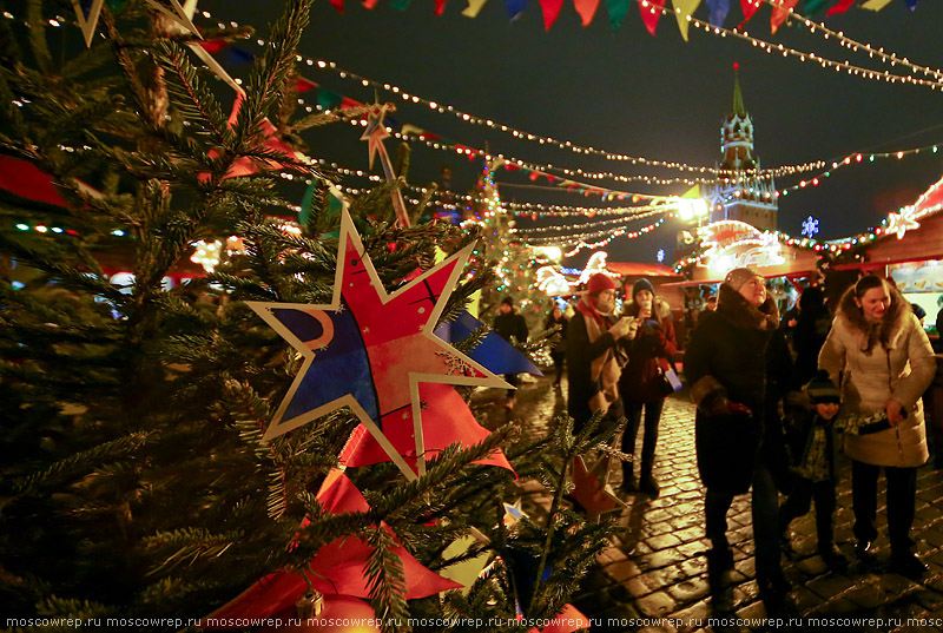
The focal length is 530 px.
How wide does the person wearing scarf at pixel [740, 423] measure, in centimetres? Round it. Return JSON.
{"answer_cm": 44}
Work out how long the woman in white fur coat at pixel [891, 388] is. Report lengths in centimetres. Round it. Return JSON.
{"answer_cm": 159}
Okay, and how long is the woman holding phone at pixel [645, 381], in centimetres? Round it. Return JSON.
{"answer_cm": 158}
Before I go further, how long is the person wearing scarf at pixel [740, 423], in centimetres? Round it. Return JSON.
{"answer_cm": 181}
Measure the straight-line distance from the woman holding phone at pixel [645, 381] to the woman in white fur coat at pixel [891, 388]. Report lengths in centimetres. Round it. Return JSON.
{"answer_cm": 150}
